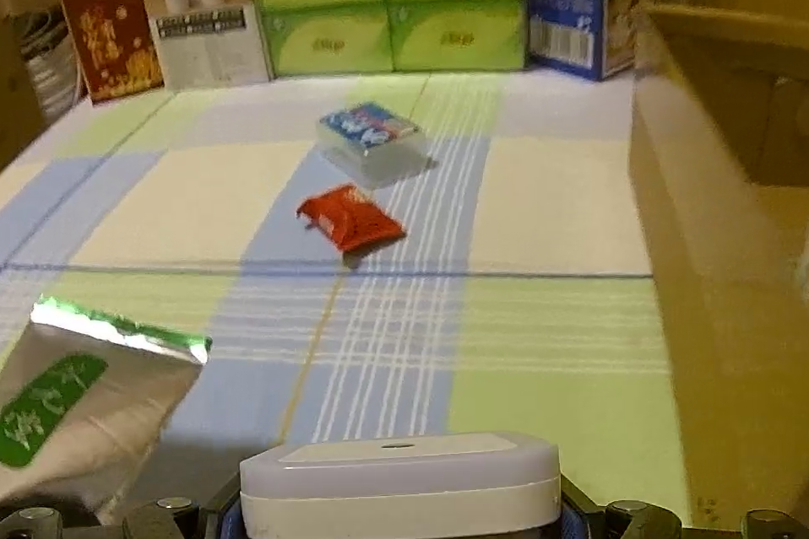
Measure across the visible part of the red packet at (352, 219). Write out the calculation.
Real span ~ 3.6 cm
Endpoints: (333, 242), (370, 199)
Span in the image = sqrt((370 - 333)**2 + (242 - 199)**2) = 57 px
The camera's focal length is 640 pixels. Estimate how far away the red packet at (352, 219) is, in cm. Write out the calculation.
Distance from the camera = focal length * real span / span in the image = 640 * 3.6 / 57 = 40.4 cm
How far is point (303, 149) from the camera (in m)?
0.496
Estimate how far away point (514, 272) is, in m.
0.356
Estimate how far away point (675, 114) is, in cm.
25.8
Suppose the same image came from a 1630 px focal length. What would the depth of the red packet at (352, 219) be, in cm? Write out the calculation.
Distance from the camera = focal length * real span / span in the image = 1630 * 3.6 / 57 = 102.9 cm
